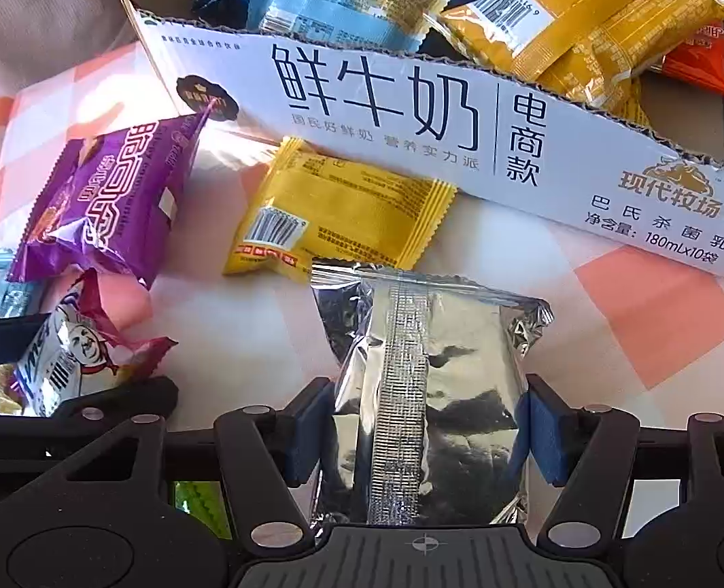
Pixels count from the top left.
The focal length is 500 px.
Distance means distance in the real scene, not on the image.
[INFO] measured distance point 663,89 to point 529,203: 107 mm
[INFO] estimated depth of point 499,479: 107 mm
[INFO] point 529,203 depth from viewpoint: 184 mm
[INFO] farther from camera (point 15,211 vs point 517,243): point 15,211
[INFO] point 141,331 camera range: 205 mm
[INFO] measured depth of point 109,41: 567 mm
